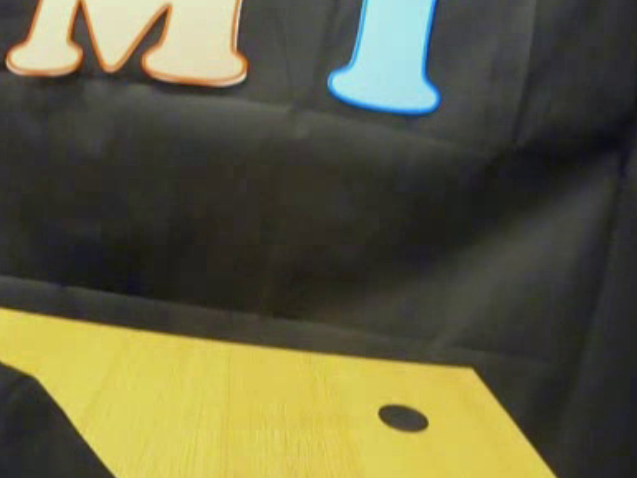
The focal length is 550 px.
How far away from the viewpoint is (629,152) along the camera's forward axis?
84.5cm

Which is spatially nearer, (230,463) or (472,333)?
(230,463)

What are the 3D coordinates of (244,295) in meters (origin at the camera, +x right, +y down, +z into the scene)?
(-0.118, 0.099, 0.862)

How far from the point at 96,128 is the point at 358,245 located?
1.509 ft

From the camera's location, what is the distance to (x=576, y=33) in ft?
2.609

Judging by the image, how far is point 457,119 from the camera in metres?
0.820

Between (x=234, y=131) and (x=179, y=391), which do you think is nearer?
(x=179, y=391)

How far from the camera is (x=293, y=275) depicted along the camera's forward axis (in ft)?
2.823

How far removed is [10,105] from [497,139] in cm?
77.9

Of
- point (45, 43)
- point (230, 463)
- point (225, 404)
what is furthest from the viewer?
point (45, 43)

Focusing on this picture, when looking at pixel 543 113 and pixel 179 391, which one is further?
pixel 543 113

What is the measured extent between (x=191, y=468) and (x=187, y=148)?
1.912 ft

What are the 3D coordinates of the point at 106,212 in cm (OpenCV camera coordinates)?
(-33.0, -5.8, 81.8)

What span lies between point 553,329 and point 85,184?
828mm

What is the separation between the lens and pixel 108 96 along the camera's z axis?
0.777 meters

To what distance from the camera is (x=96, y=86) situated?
0.773 meters

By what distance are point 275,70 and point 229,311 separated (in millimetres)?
437

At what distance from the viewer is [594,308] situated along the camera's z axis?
2.877 feet

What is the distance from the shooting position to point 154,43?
765 millimetres

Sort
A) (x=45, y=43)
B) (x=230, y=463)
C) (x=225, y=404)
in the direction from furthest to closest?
(x=45, y=43) > (x=225, y=404) > (x=230, y=463)

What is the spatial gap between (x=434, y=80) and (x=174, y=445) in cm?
69.5

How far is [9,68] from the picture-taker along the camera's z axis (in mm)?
755

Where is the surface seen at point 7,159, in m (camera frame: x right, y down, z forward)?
(-0.503, -0.172, 0.791)
